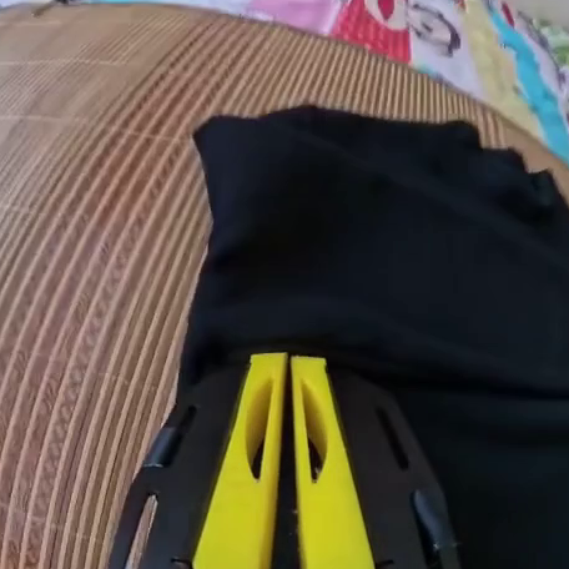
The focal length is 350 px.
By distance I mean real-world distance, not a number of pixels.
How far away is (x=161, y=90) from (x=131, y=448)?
1.001 feet

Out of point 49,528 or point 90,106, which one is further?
point 90,106

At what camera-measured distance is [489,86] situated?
0.46 metres

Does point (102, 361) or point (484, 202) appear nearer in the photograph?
point (102, 361)

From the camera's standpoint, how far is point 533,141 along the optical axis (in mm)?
427

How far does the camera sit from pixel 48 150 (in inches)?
10.01

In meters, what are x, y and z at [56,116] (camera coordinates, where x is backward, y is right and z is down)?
(-0.271, -0.204, -0.164)

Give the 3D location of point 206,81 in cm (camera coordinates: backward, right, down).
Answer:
(-31.7, -7.4, -20.0)

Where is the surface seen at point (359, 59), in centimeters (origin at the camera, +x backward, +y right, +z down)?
(-39.0, 8.8, -28.1)

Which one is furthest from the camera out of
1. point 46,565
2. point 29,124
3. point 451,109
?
point 451,109

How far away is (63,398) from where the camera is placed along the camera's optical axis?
7.19 inches

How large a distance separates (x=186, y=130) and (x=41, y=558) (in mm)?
330

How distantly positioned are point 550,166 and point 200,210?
1.582ft

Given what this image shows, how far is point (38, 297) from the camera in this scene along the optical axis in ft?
0.67

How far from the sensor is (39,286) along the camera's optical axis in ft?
0.68

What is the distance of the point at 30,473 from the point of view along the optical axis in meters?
0.16

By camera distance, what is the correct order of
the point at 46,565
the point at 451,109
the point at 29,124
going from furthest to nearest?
the point at 451,109 > the point at 29,124 > the point at 46,565

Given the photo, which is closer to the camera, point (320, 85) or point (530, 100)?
point (320, 85)

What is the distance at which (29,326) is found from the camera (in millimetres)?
196

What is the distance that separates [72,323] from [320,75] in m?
0.34

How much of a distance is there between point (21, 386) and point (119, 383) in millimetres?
67

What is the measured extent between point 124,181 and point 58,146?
3.17 inches

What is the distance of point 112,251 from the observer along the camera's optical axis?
0.23 meters
